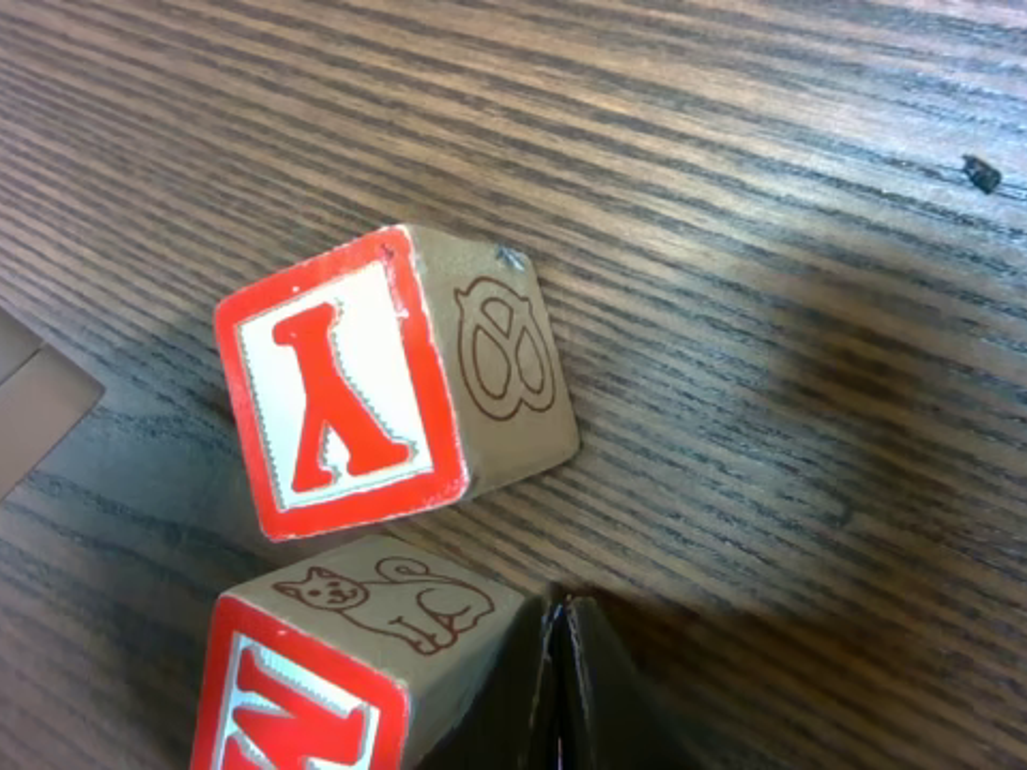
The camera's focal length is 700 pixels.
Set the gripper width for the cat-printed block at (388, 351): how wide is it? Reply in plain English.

Around 4.1 centimeters, I'd say.

